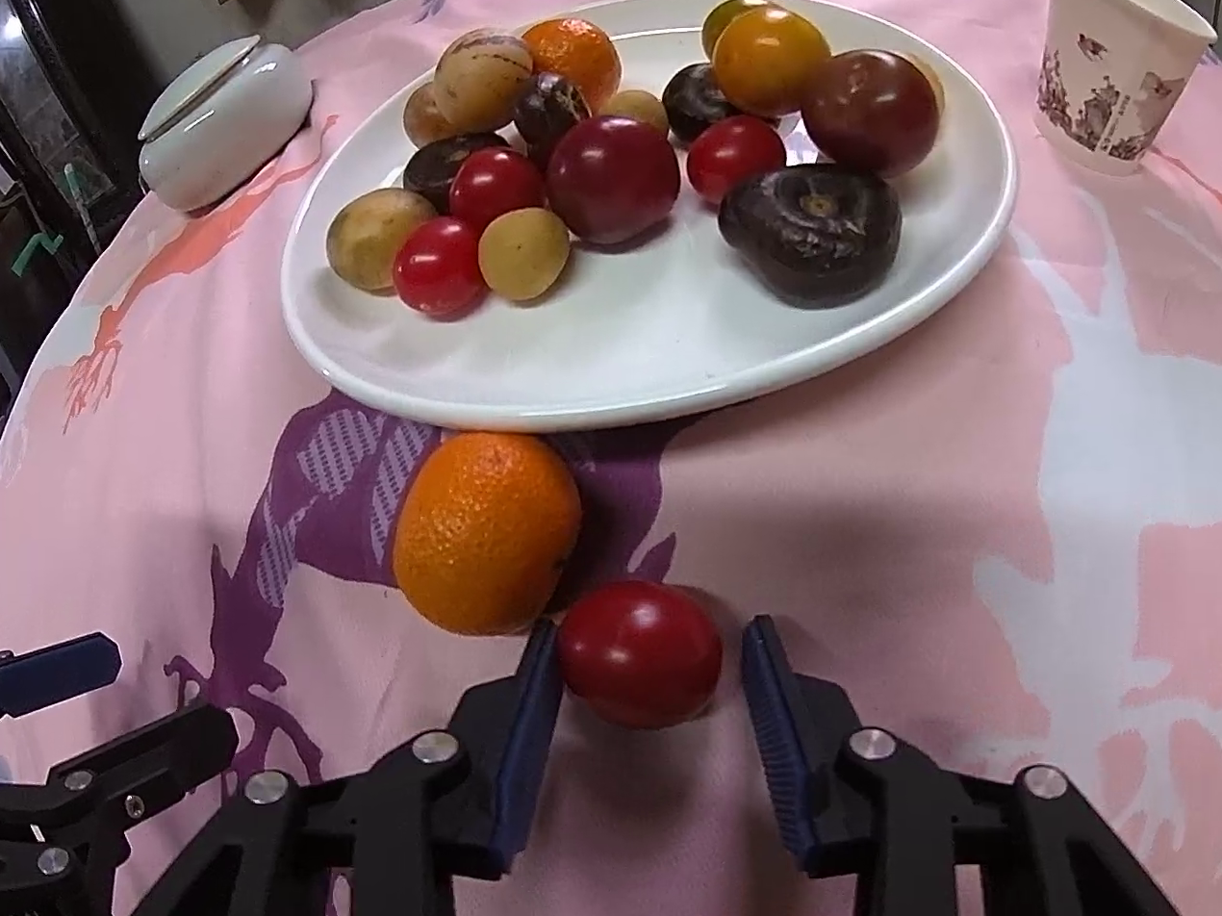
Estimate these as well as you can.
**Question:** Estimate how far the orange @ x=486, y=530 lies from the cloth @ x=856, y=530 in the physical scene. Answer in inches. Tell me briefly.
**Answer:** Best guess: 3.2 inches.

**Question:** Does the width of the orange @ x=486, y=530 exceed 3 inches? Write 1 for yes and 0 for no.
**Answer:** 0

**Question:** the tomato @ x=640, y=652, width
Answer in inches. Tell me briefly.
**Answer:** It measures about 1.3 inches.

**Question:** What depth does the camera see the orange @ x=486, y=530 at (inches)? Tell me briefly.
**Answer:** I'd say 4.2 inches.

**Question:** How far does the camera sit from the tomato @ x=640, y=652 (inches)? Tell me briefly.
**Answer:** Its depth is about 4.2 inches.

